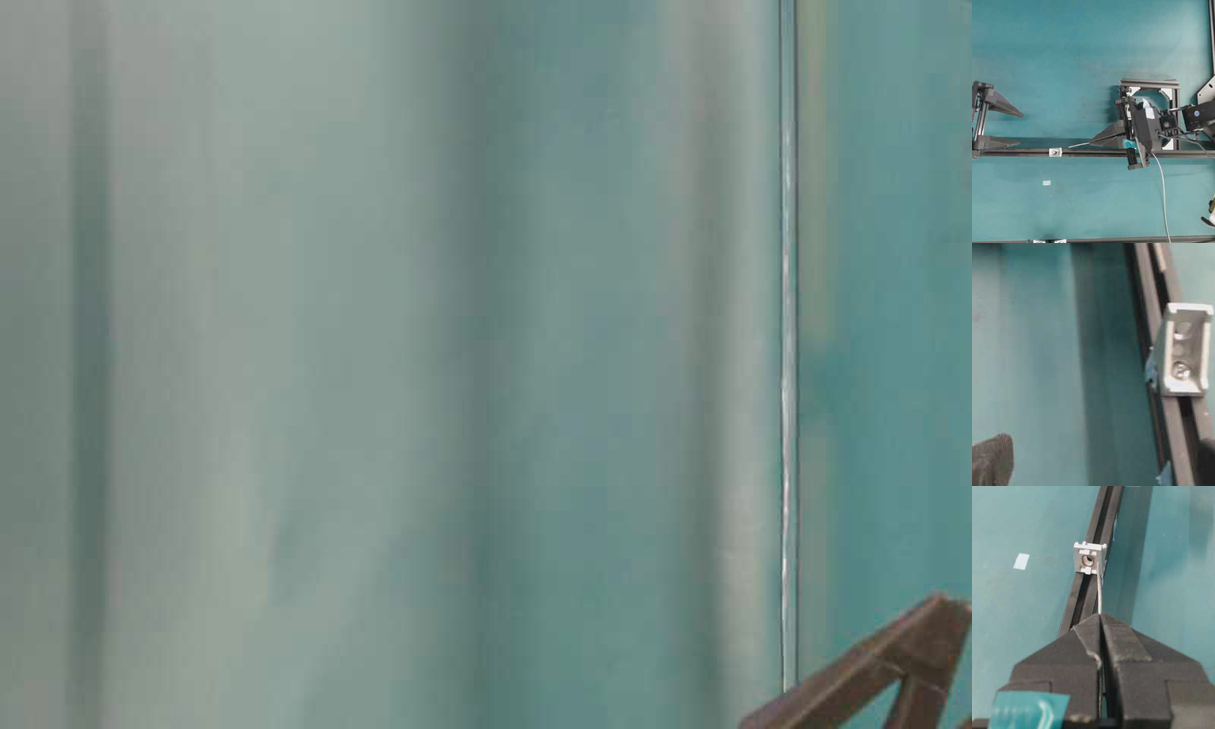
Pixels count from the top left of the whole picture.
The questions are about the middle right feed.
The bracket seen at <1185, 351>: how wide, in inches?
From the image, the width of the bracket seen at <1185, 351> is estimated at 1.0 inches.
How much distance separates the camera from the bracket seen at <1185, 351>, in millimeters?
The bracket seen at <1185, 351> has a depth from the camera of 252 millimeters.
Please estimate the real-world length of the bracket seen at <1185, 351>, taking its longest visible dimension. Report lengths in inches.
Judging from the image, the bracket seen at <1185, 351> is about 1.5 inches long.
